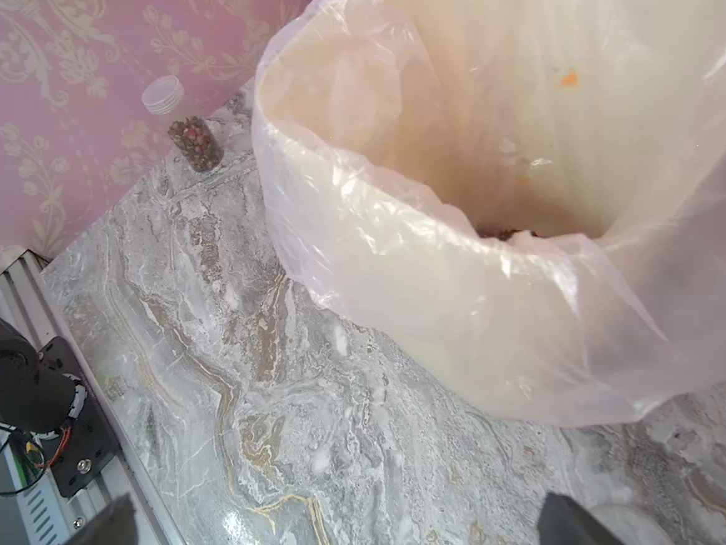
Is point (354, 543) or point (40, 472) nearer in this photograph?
point (354, 543)

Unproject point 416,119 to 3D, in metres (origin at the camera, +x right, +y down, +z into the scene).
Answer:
(0.038, -0.105, 0.317)

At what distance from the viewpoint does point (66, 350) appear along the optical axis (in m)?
0.516

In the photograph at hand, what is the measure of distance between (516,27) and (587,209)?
0.143m

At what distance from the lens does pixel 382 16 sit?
257 mm

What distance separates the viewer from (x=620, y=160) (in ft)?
1.000

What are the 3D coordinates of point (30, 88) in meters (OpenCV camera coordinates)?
(-0.466, -0.239, 0.561)

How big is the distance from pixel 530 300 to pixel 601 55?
0.715 feet

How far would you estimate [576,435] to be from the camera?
349 mm

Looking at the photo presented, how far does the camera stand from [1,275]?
0.633 m

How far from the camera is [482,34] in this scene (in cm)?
30.6

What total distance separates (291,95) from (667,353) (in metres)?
0.193

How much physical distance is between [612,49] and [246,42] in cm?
66.4

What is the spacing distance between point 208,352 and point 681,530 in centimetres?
43.8

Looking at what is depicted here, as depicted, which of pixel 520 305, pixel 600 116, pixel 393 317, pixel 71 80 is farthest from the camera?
pixel 71 80

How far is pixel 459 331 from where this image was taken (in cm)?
16.6

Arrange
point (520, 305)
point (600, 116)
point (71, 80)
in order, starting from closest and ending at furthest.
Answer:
1. point (520, 305)
2. point (600, 116)
3. point (71, 80)

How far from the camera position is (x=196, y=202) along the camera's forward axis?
0.601 metres

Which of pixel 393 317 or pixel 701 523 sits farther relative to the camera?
pixel 701 523

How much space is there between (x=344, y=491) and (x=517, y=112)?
1.085ft

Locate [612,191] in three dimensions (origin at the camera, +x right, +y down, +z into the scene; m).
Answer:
(0.180, -0.054, 0.322)

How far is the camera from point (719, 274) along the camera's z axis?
0.126 metres

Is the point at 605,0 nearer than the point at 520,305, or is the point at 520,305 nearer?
the point at 520,305
